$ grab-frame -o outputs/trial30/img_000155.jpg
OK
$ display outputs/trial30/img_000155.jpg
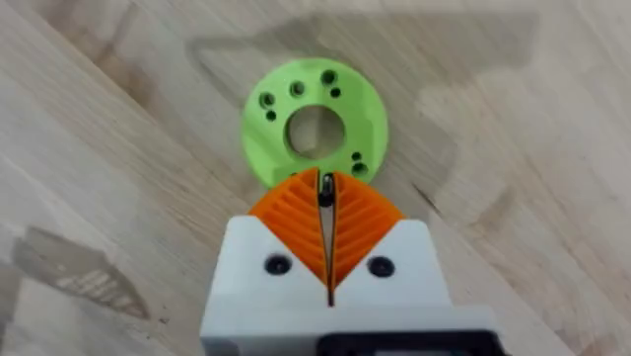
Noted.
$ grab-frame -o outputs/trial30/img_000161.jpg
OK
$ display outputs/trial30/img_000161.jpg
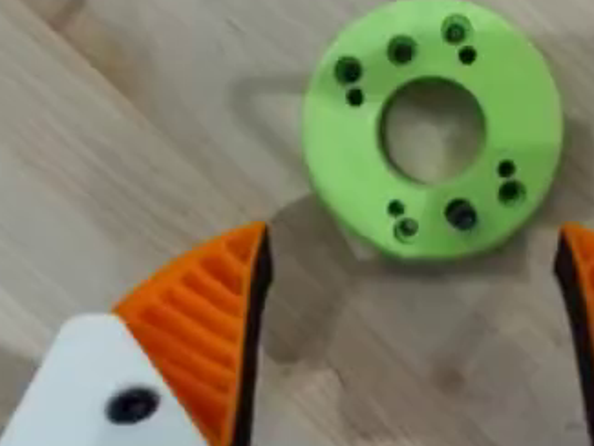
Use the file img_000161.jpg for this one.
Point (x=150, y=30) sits 10 inches from the camera.
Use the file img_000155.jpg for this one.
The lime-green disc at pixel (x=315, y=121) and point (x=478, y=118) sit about 4 inches from each other.
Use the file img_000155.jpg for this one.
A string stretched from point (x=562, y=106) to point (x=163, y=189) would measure 10 inches.
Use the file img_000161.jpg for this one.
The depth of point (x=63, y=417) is 6 inches.
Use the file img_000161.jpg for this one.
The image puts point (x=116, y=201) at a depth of 11 inches.
